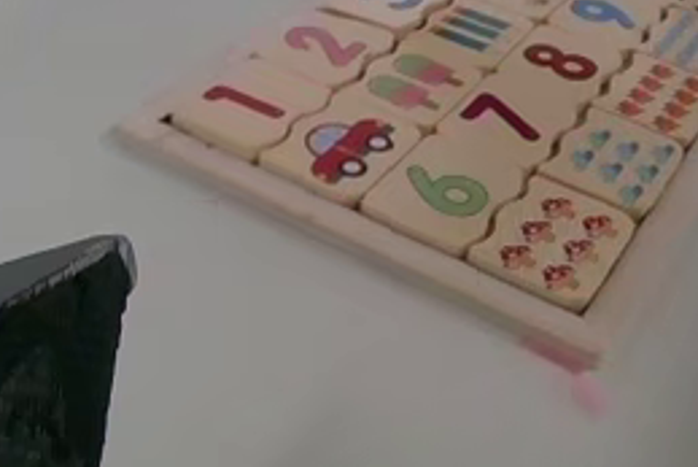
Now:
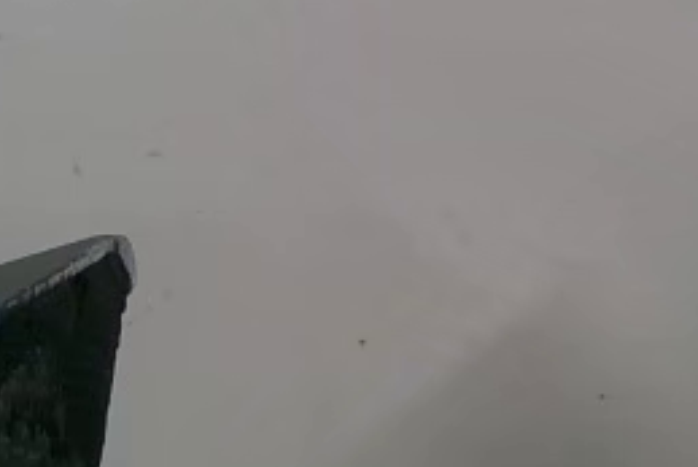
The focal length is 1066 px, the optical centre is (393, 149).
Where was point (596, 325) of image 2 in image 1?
out of view
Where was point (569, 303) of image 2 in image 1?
out of view
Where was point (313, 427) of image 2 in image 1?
out of view
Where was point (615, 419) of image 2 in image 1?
out of view
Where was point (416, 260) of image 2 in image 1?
out of view
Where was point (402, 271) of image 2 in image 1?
out of view
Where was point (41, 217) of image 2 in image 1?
out of view
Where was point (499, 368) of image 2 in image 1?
out of view
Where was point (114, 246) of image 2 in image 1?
on the gripper
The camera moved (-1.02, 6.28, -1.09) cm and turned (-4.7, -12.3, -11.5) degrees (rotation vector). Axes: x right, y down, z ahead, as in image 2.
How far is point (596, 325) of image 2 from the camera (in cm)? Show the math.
Match in image 1: out of view, so can't triangulate
Depth by eye ≈ 15.0 cm
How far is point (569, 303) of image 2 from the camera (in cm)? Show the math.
Match in image 1: out of view, so can't triangulate
Depth by eye ≈ 15.2 cm
